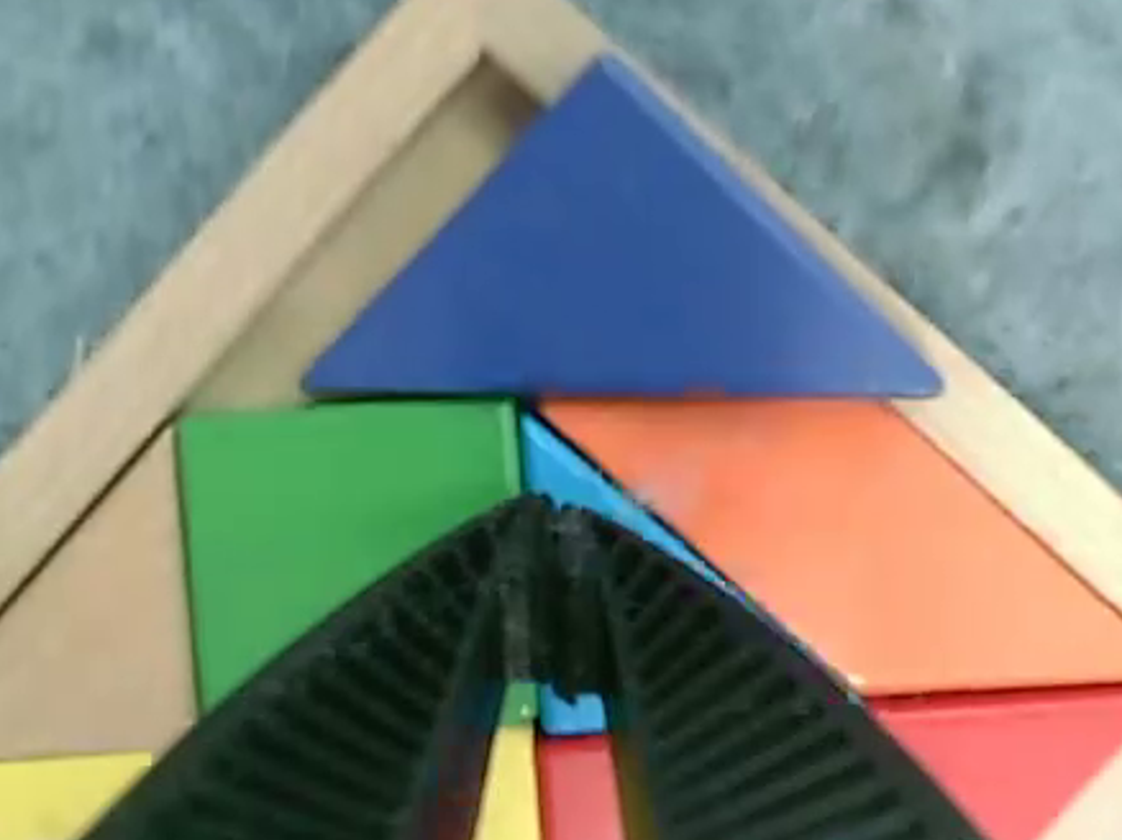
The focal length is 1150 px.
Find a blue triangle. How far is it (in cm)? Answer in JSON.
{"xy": [616, 265], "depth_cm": 12.0}
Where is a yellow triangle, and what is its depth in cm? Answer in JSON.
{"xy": [29, 802], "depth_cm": 12.3}
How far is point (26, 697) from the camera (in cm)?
12.2
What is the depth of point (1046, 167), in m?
0.13
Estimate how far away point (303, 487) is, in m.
0.12
